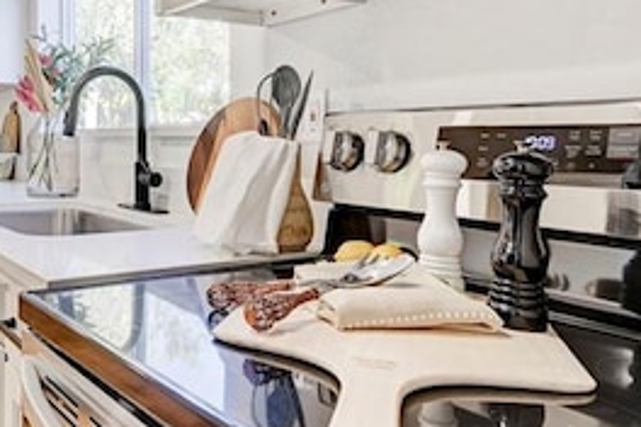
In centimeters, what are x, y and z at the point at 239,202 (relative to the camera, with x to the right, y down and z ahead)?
(-15, -2, 114)

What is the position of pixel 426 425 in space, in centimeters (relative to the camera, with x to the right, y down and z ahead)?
(7, 16, 54)

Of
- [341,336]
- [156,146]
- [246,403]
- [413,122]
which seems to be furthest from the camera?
[156,146]

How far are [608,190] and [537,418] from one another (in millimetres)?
393

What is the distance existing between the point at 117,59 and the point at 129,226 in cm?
94

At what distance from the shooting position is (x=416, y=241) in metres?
1.05

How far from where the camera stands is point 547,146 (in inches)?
36.9

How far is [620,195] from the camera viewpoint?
0.88m

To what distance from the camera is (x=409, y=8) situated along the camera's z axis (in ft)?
3.90

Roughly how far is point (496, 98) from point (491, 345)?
1.63 ft

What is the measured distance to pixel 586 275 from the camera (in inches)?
35.6

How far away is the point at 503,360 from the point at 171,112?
162cm

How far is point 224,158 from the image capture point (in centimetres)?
121

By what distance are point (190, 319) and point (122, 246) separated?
524mm

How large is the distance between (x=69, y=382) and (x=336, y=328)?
1.00 ft

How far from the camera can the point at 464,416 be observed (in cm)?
56

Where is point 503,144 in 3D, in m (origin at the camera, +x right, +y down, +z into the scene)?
(0.23, -0.10, 0.97)

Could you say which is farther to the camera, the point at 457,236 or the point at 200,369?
the point at 457,236

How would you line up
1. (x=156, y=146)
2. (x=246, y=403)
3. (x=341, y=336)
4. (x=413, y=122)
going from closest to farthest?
(x=246, y=403), (x=341, y=336), (x=413, y=122), (x=156, y=146)

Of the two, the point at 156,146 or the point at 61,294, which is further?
the point at 156,146

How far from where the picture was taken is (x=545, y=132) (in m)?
0.94

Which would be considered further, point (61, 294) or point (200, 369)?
point (61, 294)

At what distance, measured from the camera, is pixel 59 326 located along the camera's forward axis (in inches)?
29.3
